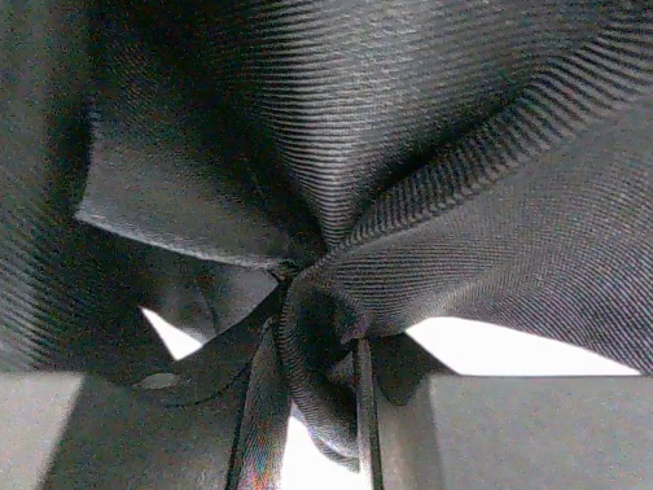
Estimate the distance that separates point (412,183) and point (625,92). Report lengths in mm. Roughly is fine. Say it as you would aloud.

Thirty-eight millimetres

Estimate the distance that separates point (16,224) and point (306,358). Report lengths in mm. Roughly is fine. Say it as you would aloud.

Seventy millimetres

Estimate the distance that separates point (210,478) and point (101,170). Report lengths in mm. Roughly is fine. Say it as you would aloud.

Seventy millimetres

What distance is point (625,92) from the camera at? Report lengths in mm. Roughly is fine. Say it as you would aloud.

Sixty-eight millimetres

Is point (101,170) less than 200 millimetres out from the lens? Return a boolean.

True

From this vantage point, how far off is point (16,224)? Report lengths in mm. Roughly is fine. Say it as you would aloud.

One hundred twelve millimetres

